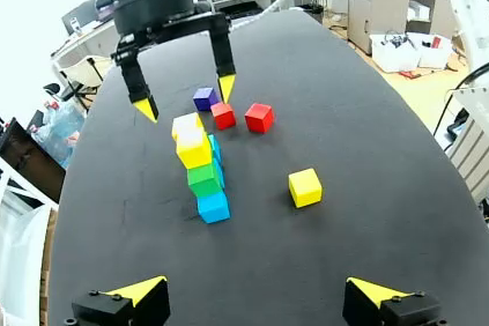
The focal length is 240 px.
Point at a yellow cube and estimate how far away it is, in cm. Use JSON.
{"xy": [306, 190], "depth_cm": 26.9}
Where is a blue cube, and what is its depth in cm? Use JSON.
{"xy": [214, 205], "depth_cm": 27.6}
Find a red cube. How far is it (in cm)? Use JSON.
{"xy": [260, 115], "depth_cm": 34.2}
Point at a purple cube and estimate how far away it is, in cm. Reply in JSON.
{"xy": [206, 97], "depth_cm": 38.7}
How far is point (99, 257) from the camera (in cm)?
29.9
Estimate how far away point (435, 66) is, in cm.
154.8
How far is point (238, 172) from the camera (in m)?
0.333
